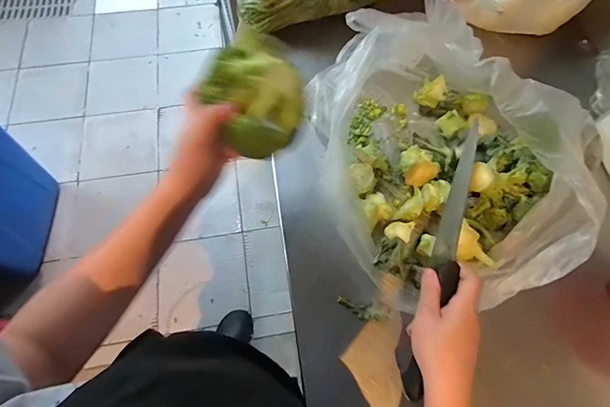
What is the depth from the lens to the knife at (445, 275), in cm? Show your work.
Edges: (478, 130), (411, 402)
Physical size across the line of sight ≈ 31.5 cm
Apparent size = √((478 - 411)² + (402 - 130)²) = 280 px
Focal length ≈ 370 px
Distance from the camera = focal length × physical size / apparent size = 370 × 31.5 / 280 = 41.6 cm
